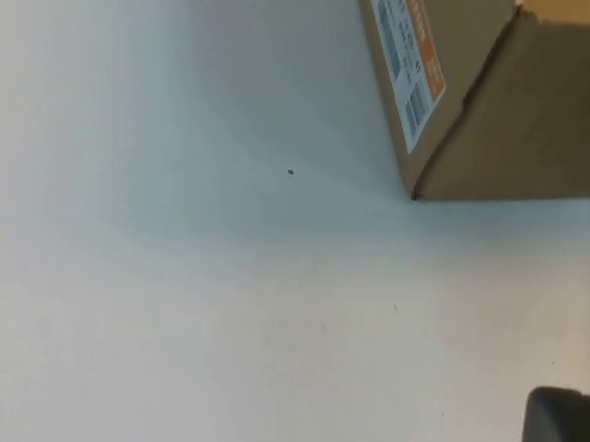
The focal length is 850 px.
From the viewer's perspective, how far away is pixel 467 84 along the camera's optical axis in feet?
1.18

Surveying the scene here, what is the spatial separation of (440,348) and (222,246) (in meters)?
0.11

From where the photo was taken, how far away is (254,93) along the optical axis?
44.4cm

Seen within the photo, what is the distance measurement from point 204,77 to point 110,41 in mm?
51

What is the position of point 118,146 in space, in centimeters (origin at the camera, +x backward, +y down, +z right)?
(-41.1, -3.6, -8.5)

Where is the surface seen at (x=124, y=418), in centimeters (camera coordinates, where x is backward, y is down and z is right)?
(-34.2, 8.1, -7.0)

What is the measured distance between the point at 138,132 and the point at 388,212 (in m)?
0.13

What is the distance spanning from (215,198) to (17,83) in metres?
0.11

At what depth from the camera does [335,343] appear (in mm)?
380

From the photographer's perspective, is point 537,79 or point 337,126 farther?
point 337,126

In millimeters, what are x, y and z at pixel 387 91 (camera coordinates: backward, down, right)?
(-446, -66, 47)

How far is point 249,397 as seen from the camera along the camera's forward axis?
35.8 centimetres

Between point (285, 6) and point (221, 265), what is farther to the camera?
point (285, 6)

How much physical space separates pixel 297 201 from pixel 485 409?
0.13 meters

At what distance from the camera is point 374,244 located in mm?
411

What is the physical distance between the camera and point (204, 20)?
46.3cm

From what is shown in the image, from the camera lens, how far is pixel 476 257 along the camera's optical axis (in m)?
0.42

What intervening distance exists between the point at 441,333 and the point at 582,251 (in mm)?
93

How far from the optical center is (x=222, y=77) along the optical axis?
44.6cm

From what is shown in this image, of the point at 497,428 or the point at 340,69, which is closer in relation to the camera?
the point at 497,428

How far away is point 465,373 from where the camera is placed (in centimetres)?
38.6
